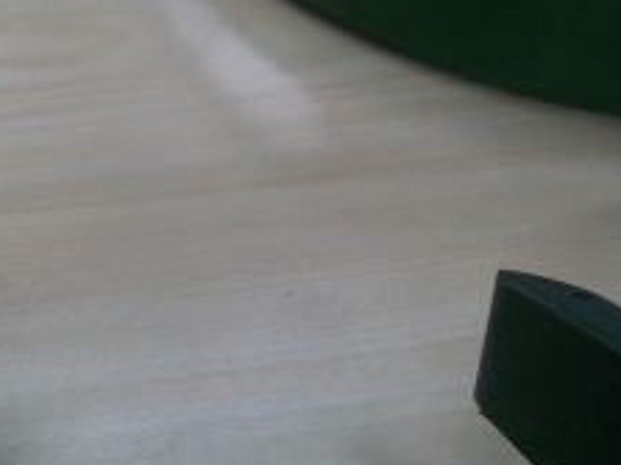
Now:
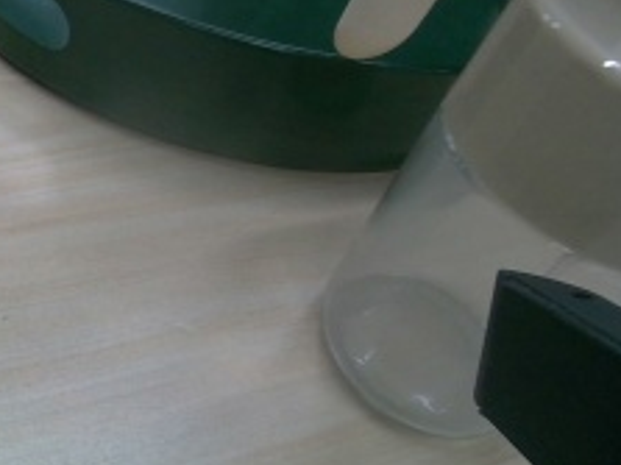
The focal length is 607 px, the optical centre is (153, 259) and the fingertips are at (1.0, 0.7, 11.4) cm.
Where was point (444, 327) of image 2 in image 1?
out of view
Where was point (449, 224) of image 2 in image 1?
out of view
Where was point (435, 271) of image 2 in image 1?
out of view
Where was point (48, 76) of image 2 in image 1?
out of view
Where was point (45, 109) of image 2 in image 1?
[309, 35]
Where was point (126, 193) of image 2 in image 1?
[422, 143]
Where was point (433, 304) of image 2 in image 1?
out of view
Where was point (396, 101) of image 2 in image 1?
out of view
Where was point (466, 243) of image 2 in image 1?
out of view
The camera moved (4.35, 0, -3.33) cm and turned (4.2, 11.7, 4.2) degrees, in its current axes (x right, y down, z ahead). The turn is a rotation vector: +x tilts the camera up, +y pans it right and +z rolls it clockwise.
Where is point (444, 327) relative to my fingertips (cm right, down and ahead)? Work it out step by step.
In image 1: out of view, so can't triangulate
Depth ≈ 13.2 cm
Right of the camera = (x − centre x) × depth / focal length = (444 − 153) × 13.2 / 607 = 6.3 cm
Down from the camera = (y − centre y) × depth / focal length = (327 − 259) × 13.2 / 607 = 1.5 cm
Offset = (right, down, depth) − fingertips = (6.3, 1.5, 13.2) − (1.0, 0.7, 11.4) = (5.3, 0.8, 1.8) cm
Between the fingers? no
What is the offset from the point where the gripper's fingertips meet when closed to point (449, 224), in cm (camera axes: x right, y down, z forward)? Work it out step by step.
In image 1: out of view, so can't triangulate
Depth ≈ 12.3 cm
Right of the camera = (x − centre x) × depth / focal length = (449 − 153) × 12.3 / 607 = 6.0 cm
Down from the camera = (y − centre y) × depth / focal length = (224 − 259) × 12.3 / 607 = -0.7 cm
Offset = (right, down, depth) − fingertips = (6.0, -0.7, 12.3) − (1.0, 0.7, 11.4) = (5.0, -1.4, 0.9) cm
Between the fingers? no
